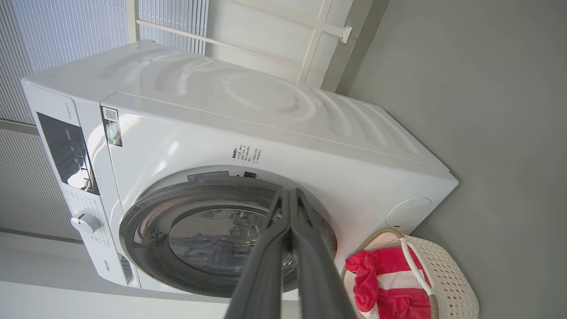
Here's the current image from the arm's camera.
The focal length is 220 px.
Comparing the surface at x=397, y=169 with the surface at x=207, y=122, the nearer to the camera is the surface at x=207, y=122.
From the lens, the machine at pixel x=266, y=114 is about 475 millimetres away.
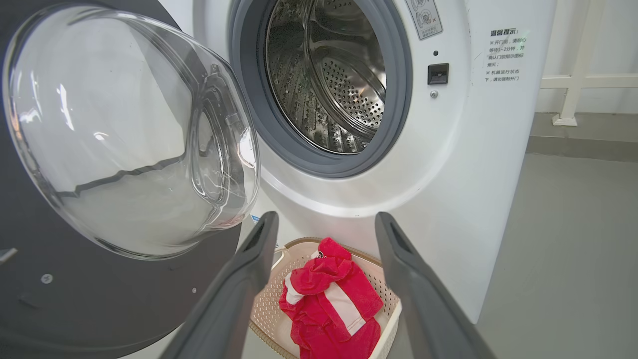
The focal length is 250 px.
Comparing the printed notice at pixel x=504, y=55 with the surface at x=401, y=97, the nearer to the camera is the printed notice at pixel x=504, y=55.
From the lens, the surface at x=439, y=22 is about 260 millimetres away.
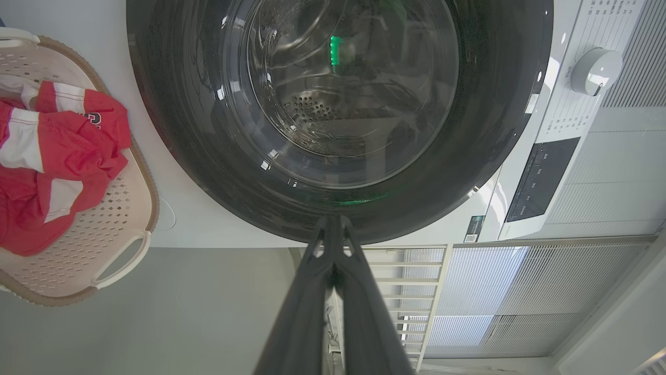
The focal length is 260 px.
Comparing the door at pixel x=172, y=130 with the surface at x=143, y=319, the nearer to the camera is the door at pixel x=172, y=130.
From the lens, the knob at pixel x=596, y=70 is about 311 millimetres away.
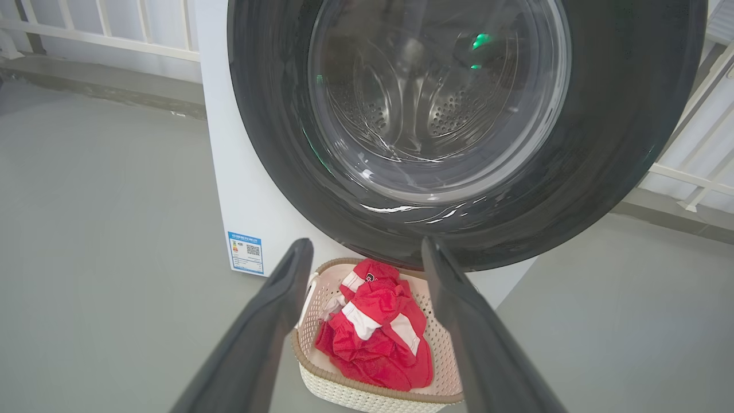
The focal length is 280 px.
Comparing the surface at x=160, y=390 with the surface at x=641, y=77, the nearer to the camera is the surface at x=641, y=77.
From the lens, the surface at x=636, y=370 is about 664 millimetres away.
